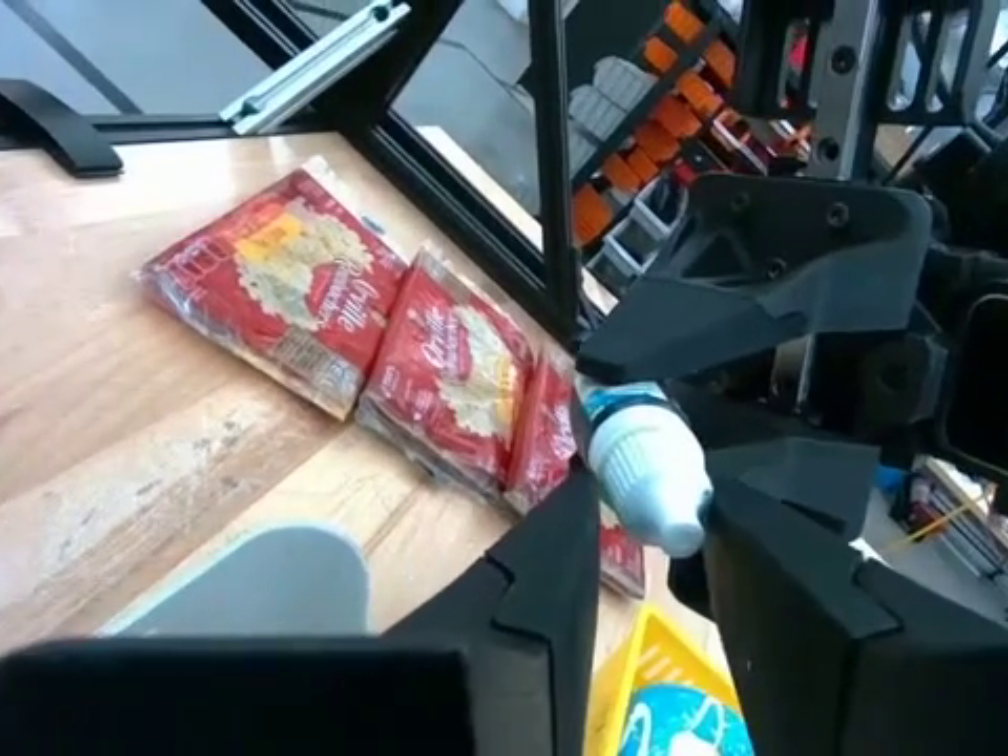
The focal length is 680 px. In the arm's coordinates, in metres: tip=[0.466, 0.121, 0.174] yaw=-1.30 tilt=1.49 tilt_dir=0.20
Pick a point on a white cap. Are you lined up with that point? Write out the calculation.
White cap: at (647, 467)
Where the gripper would land if lowered vertically: (648, 496)
Offset right in the image ~ -0.009 m
Offset up in the image ~ -0.010 m (measured parallel to the ground, though from here the point appears above the landing spot)
Image right, in the arm's axes = (cos(yaw), sin(yaw)) = (cos(-1.30), sin(-1.30)) = (0.267, -0.964)
Image up, in the arm's axes = (-sin(yaw), cos(yaw)) = (0.964, 0.267)
Move = offset right * image right + offset up * image up = -0.009 * (0.267, -0.964) + (-0.010) * (0.964, 0.267) = (-0.012, 0.006) m
Target = tip + move = (0.466, 0.121) + (-0.012, 0.006) = (0.454, 0.127) m
Distance to move = sqrt((-0.012)**2 + 0.006**2) = 0.013 m
Lined up (within 0.02 m)? 0.013 < 0.02, so yes
